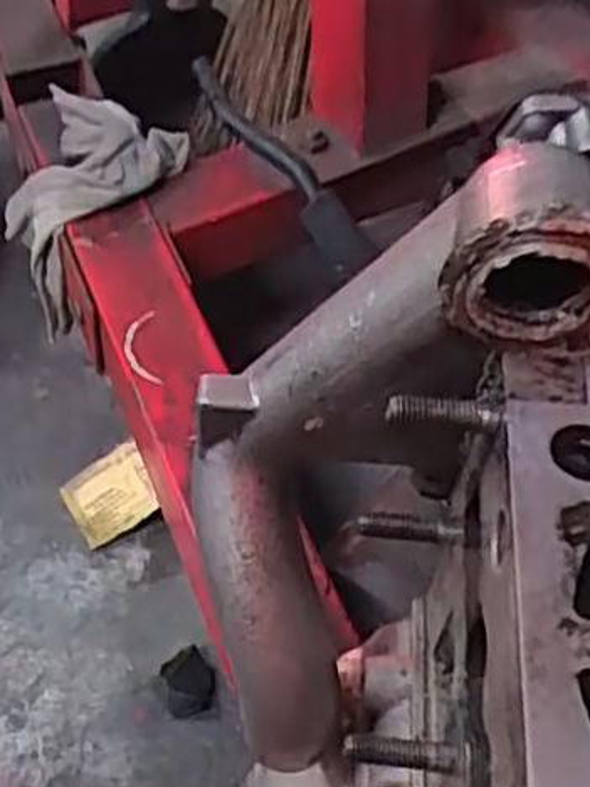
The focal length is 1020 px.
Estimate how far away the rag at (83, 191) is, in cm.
88.2
